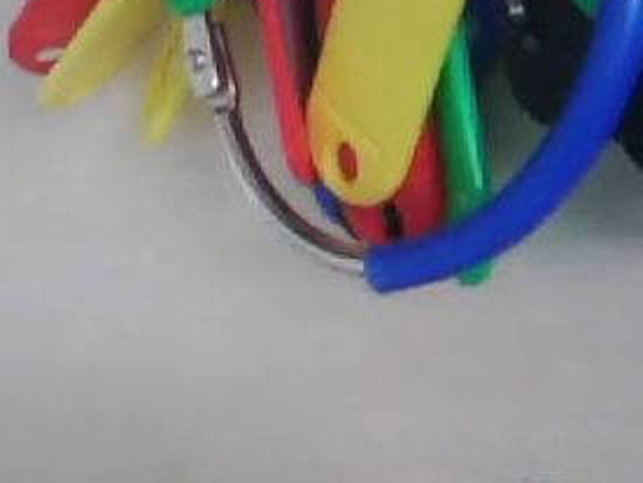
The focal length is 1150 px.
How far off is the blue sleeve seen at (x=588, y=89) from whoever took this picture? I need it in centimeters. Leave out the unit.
14

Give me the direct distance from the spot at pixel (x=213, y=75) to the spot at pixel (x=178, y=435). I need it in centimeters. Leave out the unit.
8

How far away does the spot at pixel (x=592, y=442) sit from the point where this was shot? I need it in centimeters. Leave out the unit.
16

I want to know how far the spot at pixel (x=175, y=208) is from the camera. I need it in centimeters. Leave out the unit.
23

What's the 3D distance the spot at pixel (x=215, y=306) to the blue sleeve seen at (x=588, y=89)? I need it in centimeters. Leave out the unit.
11

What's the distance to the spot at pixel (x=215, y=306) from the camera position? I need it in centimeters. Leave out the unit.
22

